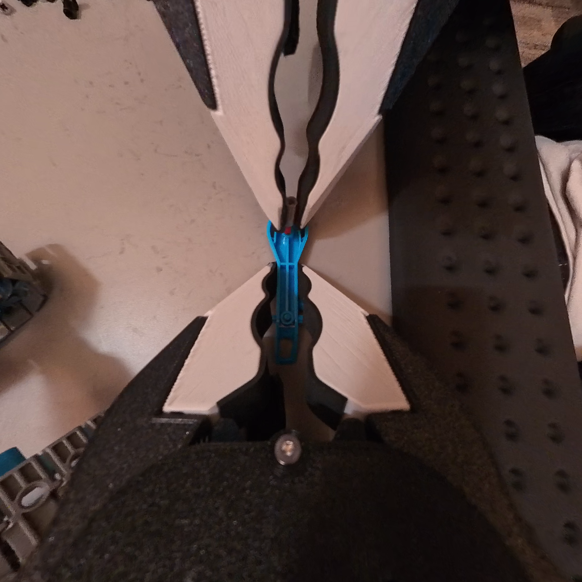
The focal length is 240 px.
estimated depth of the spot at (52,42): 18.2 centimetres
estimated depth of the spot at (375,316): 9.5 centimetres
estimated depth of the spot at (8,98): 17.0 centimetres
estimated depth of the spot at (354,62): 7.8 centimetres
